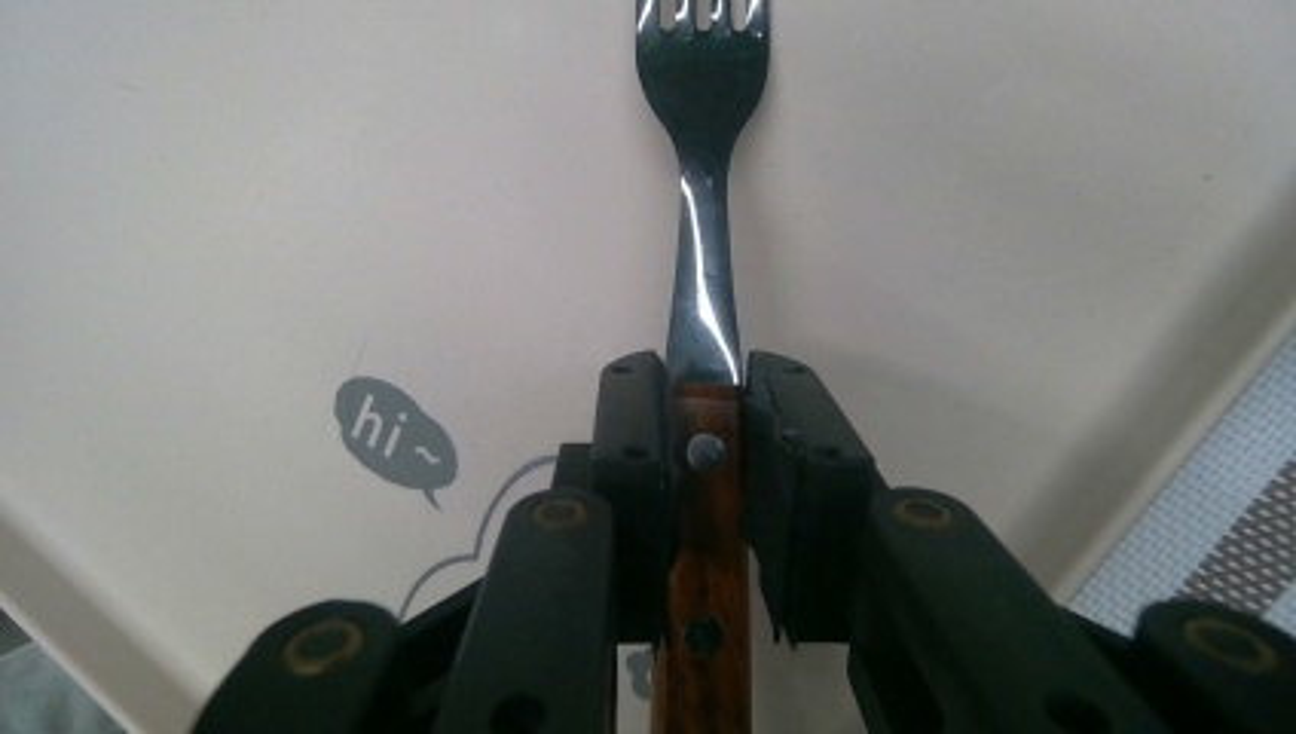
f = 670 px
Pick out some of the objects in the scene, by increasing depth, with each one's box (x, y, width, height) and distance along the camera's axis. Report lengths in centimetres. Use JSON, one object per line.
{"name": "gray woven placemat", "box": [1073, 336, 223, 297], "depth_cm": 10.8}
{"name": "white tray", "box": [0, 0, 1296, 731], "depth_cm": 11.2}

